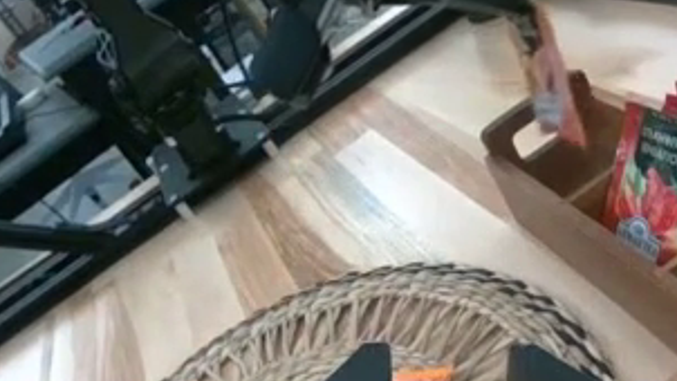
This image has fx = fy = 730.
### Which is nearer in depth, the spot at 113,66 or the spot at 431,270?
the spot at 431,270

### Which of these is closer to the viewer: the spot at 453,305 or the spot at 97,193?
the spot at 453,305

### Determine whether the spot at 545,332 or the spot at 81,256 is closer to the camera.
the spot at 545,332

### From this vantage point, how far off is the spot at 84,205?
38.4 inches

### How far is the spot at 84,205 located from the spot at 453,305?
27.5 inches

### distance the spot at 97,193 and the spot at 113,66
13.3 inches

